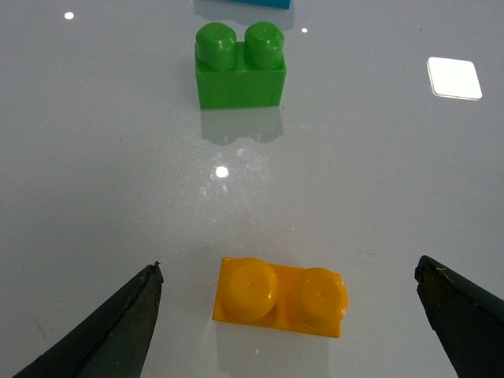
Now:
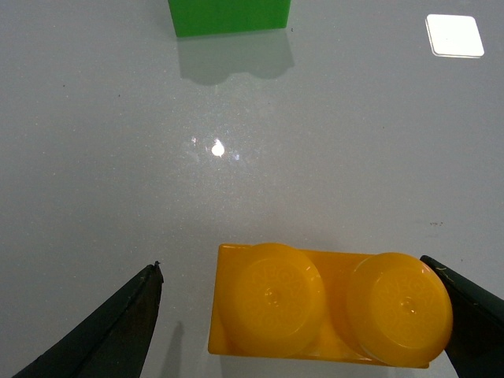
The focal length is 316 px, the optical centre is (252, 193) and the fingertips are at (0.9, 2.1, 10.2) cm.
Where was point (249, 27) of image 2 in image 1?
[252, 104]
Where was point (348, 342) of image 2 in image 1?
[292, 317]
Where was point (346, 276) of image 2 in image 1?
[293, 279]
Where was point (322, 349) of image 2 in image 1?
[279, 322]
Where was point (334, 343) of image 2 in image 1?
[285, 318]
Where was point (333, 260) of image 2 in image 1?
[288, 270]
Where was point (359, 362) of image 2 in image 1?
[299, 330]
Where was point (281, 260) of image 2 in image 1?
[256, 267]
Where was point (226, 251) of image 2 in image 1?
[226, 261]
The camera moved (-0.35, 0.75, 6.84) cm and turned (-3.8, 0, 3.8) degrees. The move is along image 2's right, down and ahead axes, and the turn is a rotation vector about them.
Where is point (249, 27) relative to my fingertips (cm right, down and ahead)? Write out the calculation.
In image 1: (252, 104)
Lens distortion: small
Without the rotation = (252, 104) rotated by (3.8, 0, -3.8) degrees = (245, 81)
Shift in y = 81 - 27 = 54 px
Pixels from centre = 81 - 193 = -112 px
Depth = (focal length · move down - pixels from centre · move ahead) / shift = (316 · 0.75 - (-112) · 6.84) / 54 = (237 - (-766.08)) / 54 = 1003.08 / 54 = 18.6 cm
Right of the camera ≈ -0.2 cm
Down from the camera ≈ -10.0 cm
Offset = (right, down, depth) - fingertips = (-0.2, -10.0, 18.6) - (0.9, 2.1, 10.2) = (-1.1, -12.1, 8.4) cm
Would closing now pinch that exact spot? no
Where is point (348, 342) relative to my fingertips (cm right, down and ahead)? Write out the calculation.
In image 1: (292, 317)
Lens distortion: small
Without the rotation = (292, 317) rotated by (3.8, 0, -3.8) degrees = (298, 291)
Shift in y = 291 - 342 = -51 px
Pixels from centre = 291 - 193 = 98 px
Depth = (focal length · move down - pixels from centre · move ahead) / shift = (316 · 0.75 - 98 · 6.84) / (-51) = (237 - 670.32) / (-51) = -433.32 / (-51) = 8.5 cm
Right of the camera = (x - centre x) · depth / focal length = (348 - 252) · 8.5 / 316 = 2.6 cm
Down from the camera = (y - centre y) · depth / focal length = (342 - 193) · 8.5 / 316 = 4.0 cm
Offset = (right, down, depth) - fingertips = (2.6, 4.0, 8.5) - (0.9, 2.1, 10.2) = (1.7, 1.9, -1.7) cm
Would closing now pinch that exact spot? yes
